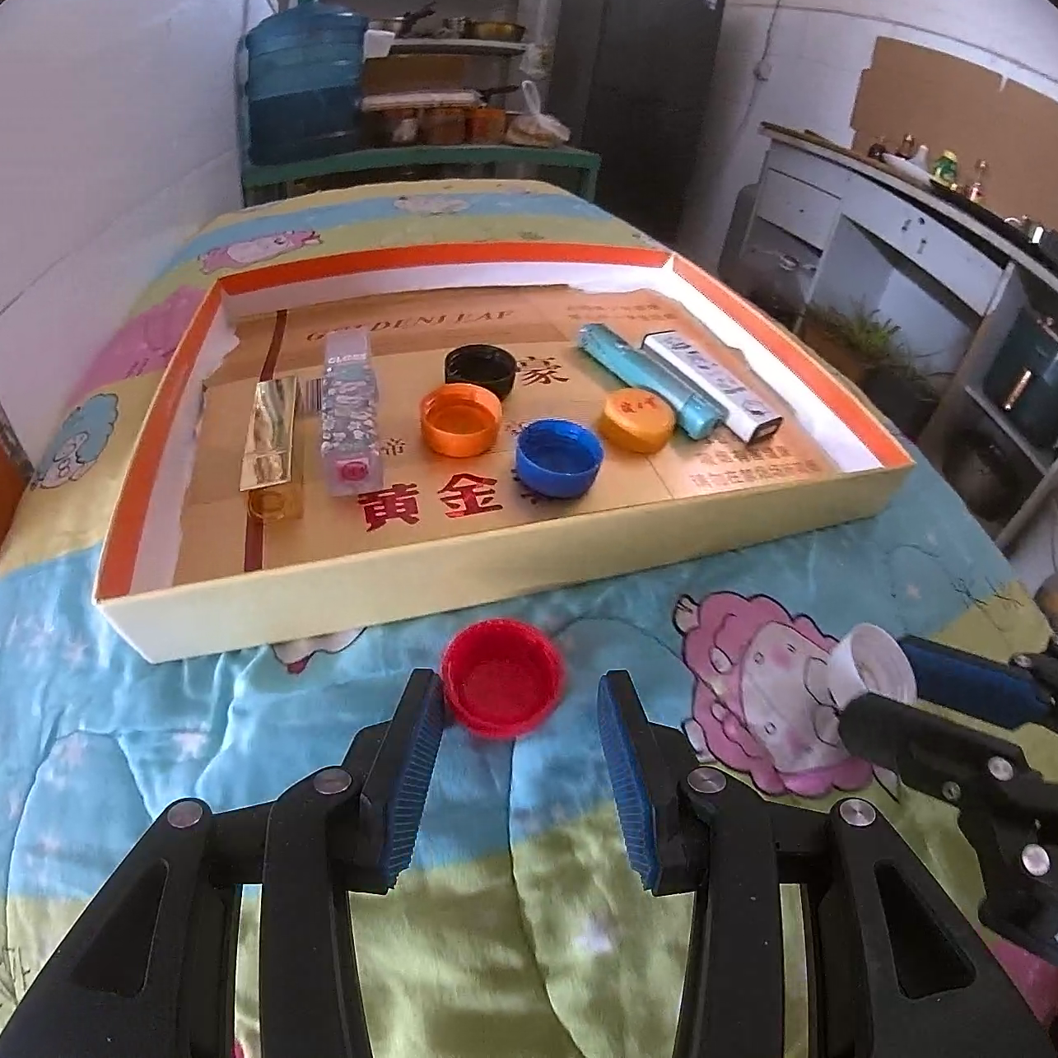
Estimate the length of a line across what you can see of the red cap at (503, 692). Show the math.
Actual span ≈ 3.1 cm
Endpoints: (503, 618), (503, 740)
Span in the image = 740 - 618 = 122 px
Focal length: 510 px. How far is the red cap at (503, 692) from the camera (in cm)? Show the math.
Distance from the camera = focal length × actual span / span in the image = 510 × 3.1 / 122 = 13.0 cm
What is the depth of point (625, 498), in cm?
18.2
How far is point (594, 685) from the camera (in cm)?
13.5
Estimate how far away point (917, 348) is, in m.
1.047
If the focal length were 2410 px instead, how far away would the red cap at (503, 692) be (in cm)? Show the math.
Distance from the camera = focal length × actual span / span in the image = 2410 × 3.1 / 122 = 61.2 cm
